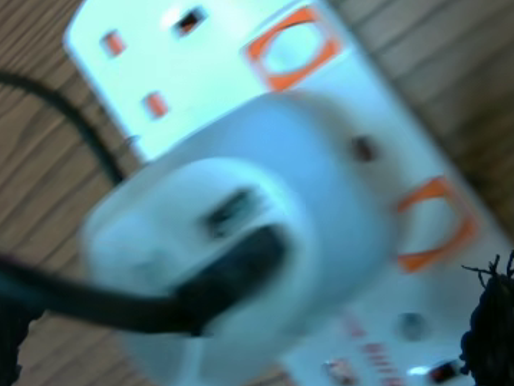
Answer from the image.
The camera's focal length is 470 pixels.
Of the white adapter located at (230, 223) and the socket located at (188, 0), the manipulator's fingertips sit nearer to the white adapter.
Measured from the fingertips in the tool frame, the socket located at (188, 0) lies 0.018 m to the left, 0.050 m up and 0.055 m forward.
